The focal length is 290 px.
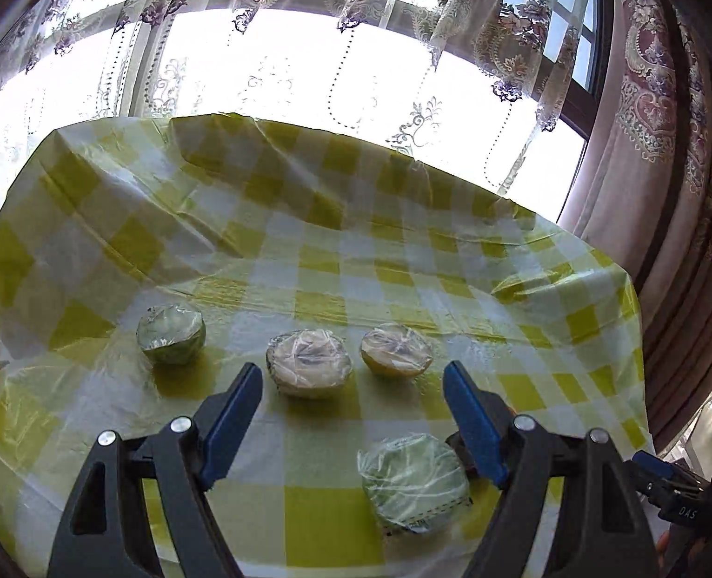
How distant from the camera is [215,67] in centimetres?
38.7

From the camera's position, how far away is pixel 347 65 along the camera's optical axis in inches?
15.90

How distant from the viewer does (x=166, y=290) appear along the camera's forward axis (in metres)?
0.252

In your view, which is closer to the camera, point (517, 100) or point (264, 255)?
point (264, 255)

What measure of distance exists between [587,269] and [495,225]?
9.03 inches

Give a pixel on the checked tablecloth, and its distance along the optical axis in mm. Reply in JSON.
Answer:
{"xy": [336, 275], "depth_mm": 379}

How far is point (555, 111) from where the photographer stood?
463 mm

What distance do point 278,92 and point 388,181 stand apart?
11.38 inches

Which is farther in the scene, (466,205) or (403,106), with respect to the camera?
(466,205)

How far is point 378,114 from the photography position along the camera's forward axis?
18.29 inches

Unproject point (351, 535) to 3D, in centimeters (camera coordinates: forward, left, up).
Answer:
(12.2, 0.2, -14.5)

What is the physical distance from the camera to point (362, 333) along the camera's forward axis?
290mm

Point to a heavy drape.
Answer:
[653,173]

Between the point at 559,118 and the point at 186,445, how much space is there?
3.031 feet

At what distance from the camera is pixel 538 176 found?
1.841ft

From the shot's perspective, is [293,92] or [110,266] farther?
[293,92]

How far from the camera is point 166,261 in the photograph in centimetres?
26.4

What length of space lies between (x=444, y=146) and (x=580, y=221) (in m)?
0.332

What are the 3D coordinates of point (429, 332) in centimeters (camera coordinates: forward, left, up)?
(32.1, -8.4, -5.0)
